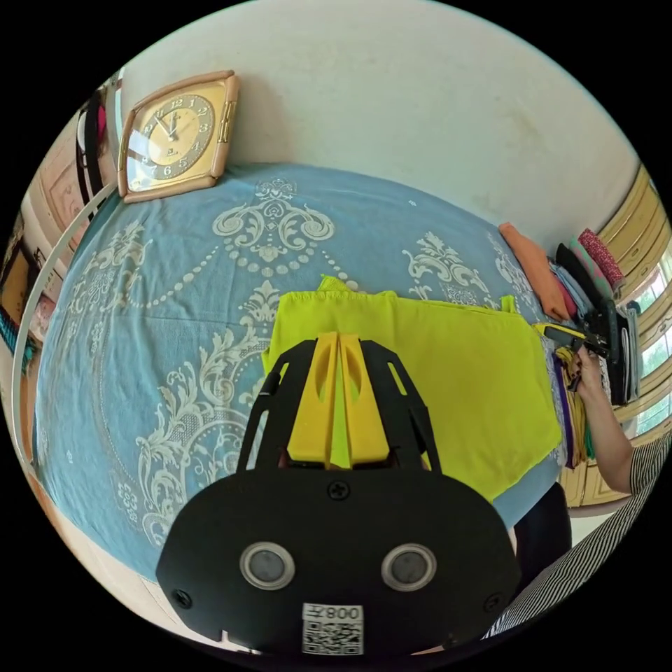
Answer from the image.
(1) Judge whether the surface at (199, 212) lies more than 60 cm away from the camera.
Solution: Nope
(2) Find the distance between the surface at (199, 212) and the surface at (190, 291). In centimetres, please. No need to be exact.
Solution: 26 cm
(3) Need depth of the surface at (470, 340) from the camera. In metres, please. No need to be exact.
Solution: 0.35 m
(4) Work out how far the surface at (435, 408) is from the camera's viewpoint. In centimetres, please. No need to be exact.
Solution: 28 cm
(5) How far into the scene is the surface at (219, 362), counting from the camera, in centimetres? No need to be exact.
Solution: 25 cm
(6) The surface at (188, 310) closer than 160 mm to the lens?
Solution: Nope
